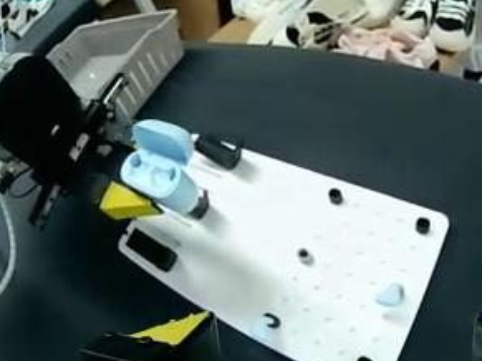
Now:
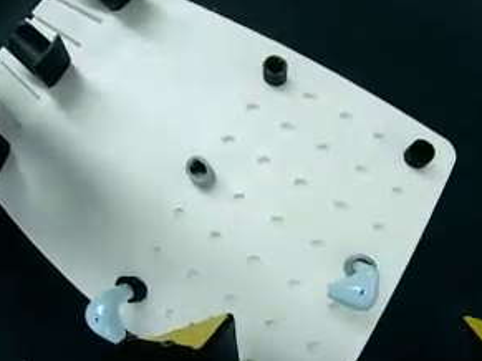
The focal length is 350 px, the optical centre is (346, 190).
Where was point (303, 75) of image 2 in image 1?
[351, 195]
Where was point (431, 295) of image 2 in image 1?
[446, 305]
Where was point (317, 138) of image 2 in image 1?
[365, 228]
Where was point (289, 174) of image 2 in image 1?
[353, 250]
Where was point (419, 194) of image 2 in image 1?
[426, 248]
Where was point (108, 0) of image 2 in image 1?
[223, 164]
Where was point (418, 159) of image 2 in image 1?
[422, 229]
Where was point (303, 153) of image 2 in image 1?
[358, 237]
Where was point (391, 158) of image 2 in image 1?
[408, 231]
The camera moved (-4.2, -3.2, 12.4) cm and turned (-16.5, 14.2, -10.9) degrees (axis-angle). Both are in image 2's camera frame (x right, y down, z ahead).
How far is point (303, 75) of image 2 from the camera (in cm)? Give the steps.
Match in image 1: (351, 195)
Lens distortion: too large to triangulate
Depth ≈ 16.9 cm
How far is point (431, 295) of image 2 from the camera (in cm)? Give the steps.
Match in image 1: (446, 305)
Lens distortion: too large to triangulate
Depth ≈ 16.3 cm
